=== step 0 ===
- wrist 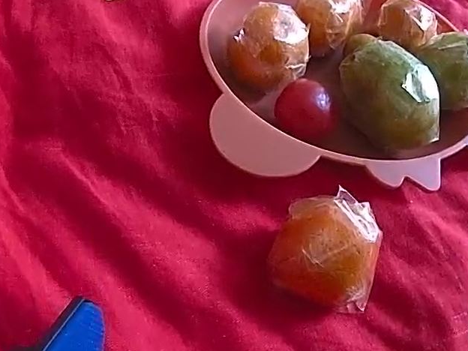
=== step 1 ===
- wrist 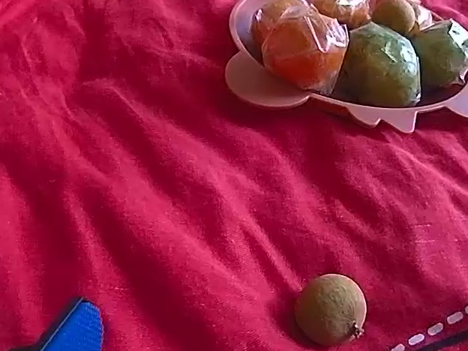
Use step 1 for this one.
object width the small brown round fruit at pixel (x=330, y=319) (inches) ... 1.1
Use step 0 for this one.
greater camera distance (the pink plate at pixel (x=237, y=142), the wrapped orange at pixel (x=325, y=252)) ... pink plate
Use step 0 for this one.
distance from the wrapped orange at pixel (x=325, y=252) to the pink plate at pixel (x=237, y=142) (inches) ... 2.3
